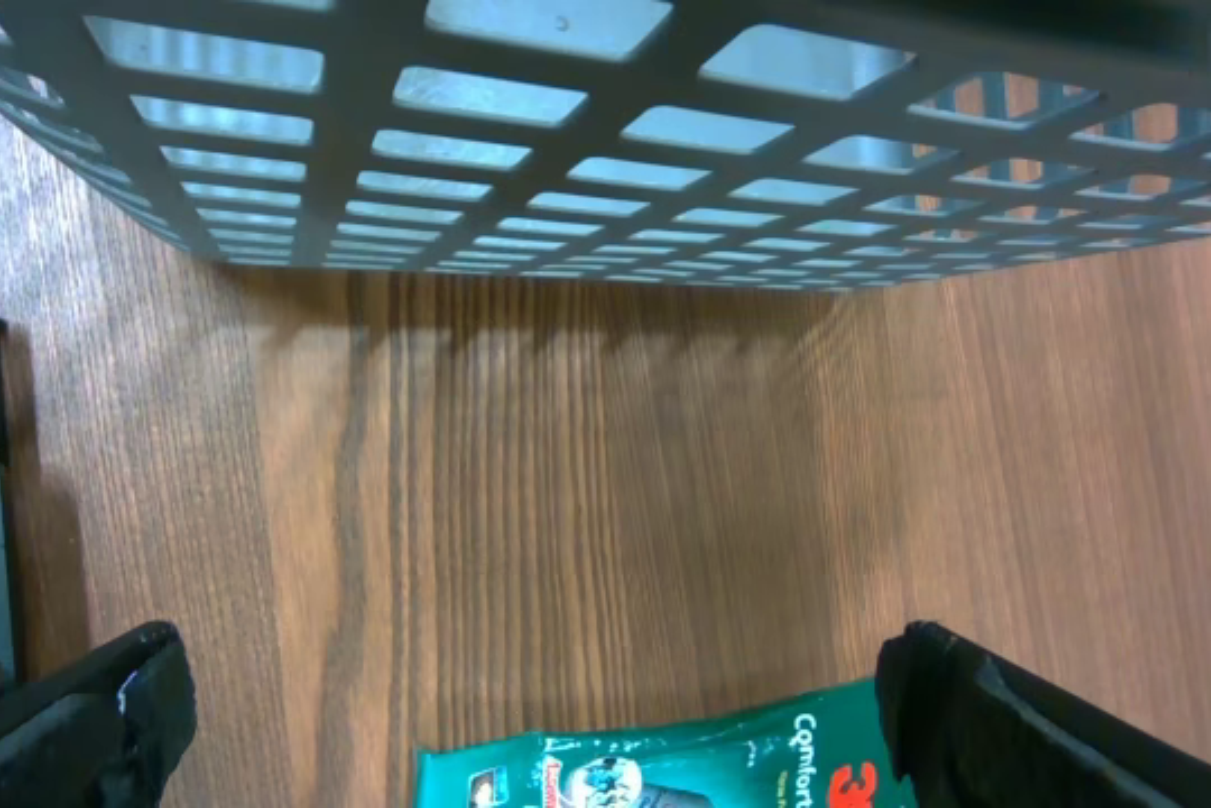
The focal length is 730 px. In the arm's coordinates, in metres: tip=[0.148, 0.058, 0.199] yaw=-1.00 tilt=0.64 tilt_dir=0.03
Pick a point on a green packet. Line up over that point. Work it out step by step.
Green packet: pixel (794, 753)
Going straight down, the gripper lands at: (349, 526)
Offset right in the picture ≈ 0.207 m
Offset up in the picture ≈ -0.109 m
Picture right, in the arm's axes = (cos(yaw), sin(yaw)) = (cos(-1.00), sin(-1.00)) = (0.540, -0.841)
Picture up, in the arm's axes = (-sin(yaw), cos(yaw)) = (0.841, 0.540)
Move = offset right * picture right + offset up * picture up = 0.207 * (0.540, -0.841) + (-0.109) * (0.841, 0.540) = (0.020, -0.233) m
New position = tip + move = (0.148, 0.058) + (0.020, -0.233) = (0.168, -0.175) m
Length of the move = sqrt(0.020^2 + (-0.233)^2) = 0.234 m
Lined up before moving (within 0.02 m)? 0.234 >= 0.02, so no
